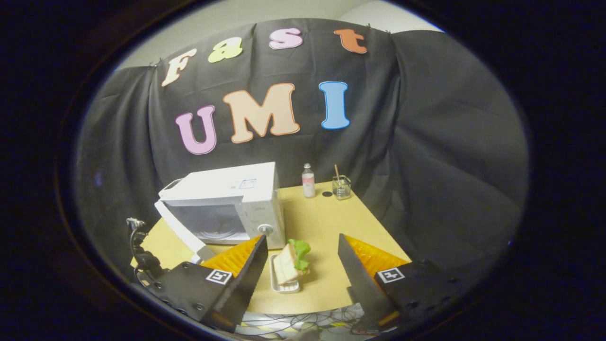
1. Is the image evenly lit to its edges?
No, the edges are black around a bright, rounded fisheye view.
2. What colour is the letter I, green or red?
Blue
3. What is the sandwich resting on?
A small white tray
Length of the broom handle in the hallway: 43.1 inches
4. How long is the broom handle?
The broom handle is 43.1 inches long.
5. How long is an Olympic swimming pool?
50 metres
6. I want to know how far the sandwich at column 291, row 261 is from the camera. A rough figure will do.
about 32 cm
